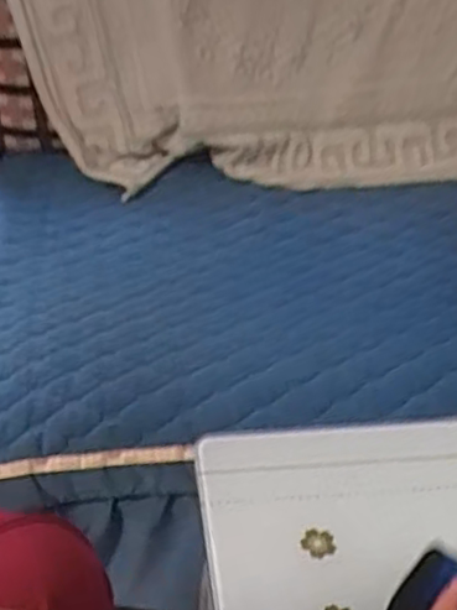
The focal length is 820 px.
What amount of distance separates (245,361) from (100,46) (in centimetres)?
54.0

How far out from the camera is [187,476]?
76.8cm

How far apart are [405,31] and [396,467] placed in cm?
63.9

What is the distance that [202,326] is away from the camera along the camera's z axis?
0.863 m

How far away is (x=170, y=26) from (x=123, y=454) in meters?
0.595

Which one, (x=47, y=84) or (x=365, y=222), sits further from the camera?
(x=47, y=84)

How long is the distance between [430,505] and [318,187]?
58.3 centimetres

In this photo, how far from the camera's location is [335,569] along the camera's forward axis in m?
0.595

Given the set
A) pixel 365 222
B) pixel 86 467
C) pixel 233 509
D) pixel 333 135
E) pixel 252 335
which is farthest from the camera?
pixel 333 135

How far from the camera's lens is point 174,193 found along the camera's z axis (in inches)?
44.23

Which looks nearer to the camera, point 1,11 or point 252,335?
point 252,335

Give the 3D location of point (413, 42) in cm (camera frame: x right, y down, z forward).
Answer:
(22.2, -31.5, 112.3)

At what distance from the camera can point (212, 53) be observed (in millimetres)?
1129

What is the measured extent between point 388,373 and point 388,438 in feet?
0.385

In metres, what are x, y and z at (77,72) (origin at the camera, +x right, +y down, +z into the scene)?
(-0.206, -0.306, 1.153)

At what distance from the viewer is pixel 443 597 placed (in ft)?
1.814

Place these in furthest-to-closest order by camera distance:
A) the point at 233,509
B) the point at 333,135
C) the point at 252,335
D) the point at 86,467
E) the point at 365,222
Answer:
the point at 333,135, the point at 365,222, the point at 252,335, the point at 86,467, the point at 233,509

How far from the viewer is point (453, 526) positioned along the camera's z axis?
62.7 cm

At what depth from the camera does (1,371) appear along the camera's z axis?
2.707ft

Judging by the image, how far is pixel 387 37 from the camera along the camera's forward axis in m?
1.120

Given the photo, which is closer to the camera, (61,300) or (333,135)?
(61,300)

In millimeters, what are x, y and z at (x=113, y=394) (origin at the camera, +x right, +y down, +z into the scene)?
(-111, 87, 783)

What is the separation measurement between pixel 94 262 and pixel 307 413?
34.8 cm
